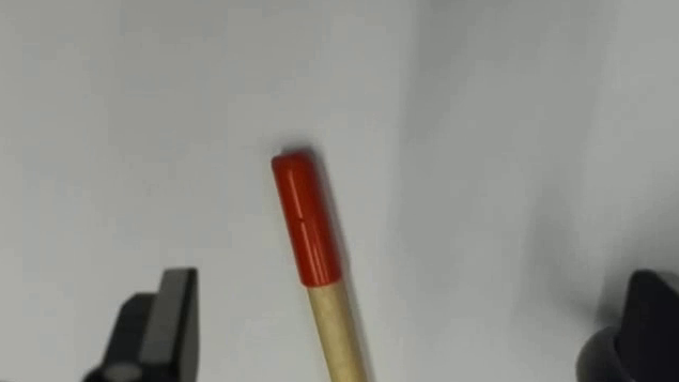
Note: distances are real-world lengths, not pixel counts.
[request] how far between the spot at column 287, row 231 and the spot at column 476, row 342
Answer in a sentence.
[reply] A straight line from the spot at column 287, row 231 to the spot at column 476, row 342 would be 80 millimeters long.
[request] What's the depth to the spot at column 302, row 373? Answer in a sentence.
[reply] The distance from the camera to the spot at column 302, row 373 is 309 millimeters.
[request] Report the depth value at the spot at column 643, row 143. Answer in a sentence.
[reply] The spot at column 643, row 143 sits 263 millimeters from the camera.
